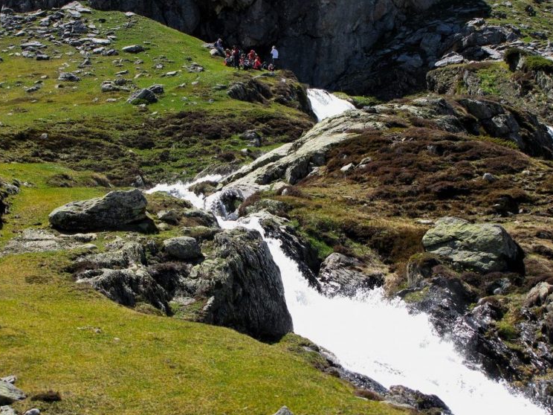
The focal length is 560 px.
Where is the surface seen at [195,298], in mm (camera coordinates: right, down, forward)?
(-3637, 4107, 25312)

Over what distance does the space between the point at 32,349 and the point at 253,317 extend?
1133cm

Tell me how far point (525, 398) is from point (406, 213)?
2010 centimetres

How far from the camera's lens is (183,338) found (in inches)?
788

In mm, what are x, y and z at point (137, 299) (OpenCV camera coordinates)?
(-5978, 3959, 24212)

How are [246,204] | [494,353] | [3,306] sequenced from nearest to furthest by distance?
1. [3,306]
2. [494,353]
3. [246,204]

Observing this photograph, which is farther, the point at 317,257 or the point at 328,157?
the point at 328,157

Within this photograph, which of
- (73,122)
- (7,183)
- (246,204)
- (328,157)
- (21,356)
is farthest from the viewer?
(73,122)

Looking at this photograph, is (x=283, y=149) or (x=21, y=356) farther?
(x=283, y=149)

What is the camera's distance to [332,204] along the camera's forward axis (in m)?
44.3

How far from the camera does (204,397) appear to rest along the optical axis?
50.8 ft

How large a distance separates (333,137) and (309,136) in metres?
4.85

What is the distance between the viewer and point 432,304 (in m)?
30.6

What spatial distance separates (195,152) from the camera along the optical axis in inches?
2684

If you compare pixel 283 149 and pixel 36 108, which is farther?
pixel 36 108

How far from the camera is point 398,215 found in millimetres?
43369

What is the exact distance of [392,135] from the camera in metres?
56.9

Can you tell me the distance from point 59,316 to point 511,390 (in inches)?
785

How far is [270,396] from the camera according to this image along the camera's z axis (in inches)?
632

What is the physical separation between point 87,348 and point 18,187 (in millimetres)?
24053

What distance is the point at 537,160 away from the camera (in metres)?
50.8

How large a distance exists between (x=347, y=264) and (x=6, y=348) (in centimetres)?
2353

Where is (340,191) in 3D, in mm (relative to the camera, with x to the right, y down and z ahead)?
(5537, -1377, 48259)
